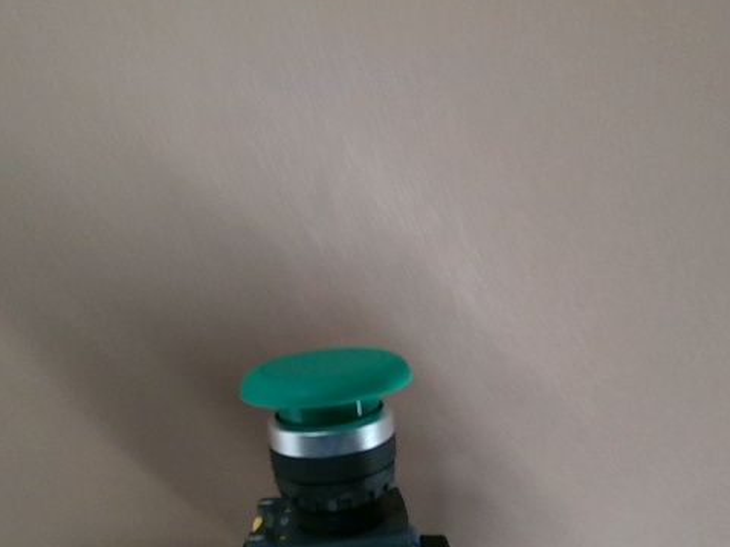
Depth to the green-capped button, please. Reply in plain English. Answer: The range from the camera to the green-capped button is 13.2 centimeters.
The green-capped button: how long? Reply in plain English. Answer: The longest measurement of the green-capped button is around 3.9 centimeters.
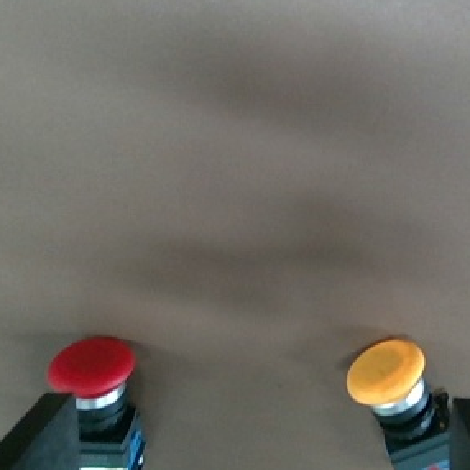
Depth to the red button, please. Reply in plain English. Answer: The range from the camera to the red button is 29.2 centimeters.
